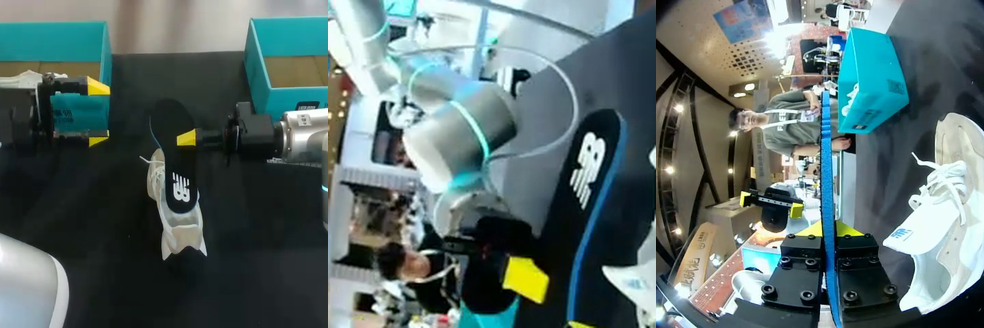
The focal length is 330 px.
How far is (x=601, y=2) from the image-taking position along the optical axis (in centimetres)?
203.4

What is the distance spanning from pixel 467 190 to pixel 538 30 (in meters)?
2.988

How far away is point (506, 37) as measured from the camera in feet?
13.688

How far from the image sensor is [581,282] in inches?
22.04

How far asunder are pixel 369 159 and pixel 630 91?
637.2 cm

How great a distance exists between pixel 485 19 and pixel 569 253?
7.338 ft

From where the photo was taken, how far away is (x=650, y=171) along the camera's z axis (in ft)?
1.481

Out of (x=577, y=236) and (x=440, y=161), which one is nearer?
(x=577, y=236)

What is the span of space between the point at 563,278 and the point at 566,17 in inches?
109.24

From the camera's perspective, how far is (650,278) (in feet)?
0.751

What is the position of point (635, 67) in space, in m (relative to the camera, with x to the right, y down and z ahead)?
(0.252, -0.171, 0.521)

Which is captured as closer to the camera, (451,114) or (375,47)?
(451,114)

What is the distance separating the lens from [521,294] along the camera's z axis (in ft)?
0.894

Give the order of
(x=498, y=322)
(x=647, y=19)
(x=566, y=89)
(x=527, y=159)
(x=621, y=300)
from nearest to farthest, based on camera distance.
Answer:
(x=621, y=300), (x=647, y=19), (x=498, y=322), (x=566, y=89), (x=527, y=159)

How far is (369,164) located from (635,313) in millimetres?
6473

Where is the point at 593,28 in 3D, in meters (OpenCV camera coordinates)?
(0.732, -0.962, 2.123)

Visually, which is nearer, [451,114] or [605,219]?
[451,114]

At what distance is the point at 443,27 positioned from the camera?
4.154 meters

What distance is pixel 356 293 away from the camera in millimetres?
6030

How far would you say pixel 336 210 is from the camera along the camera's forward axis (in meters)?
6.139

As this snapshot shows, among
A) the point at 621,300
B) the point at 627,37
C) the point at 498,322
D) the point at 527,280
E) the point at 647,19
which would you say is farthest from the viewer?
the point at 498,322

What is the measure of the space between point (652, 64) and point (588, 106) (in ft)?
0.683

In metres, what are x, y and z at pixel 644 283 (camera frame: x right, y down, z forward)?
(0.125, 0.090, 0.231)
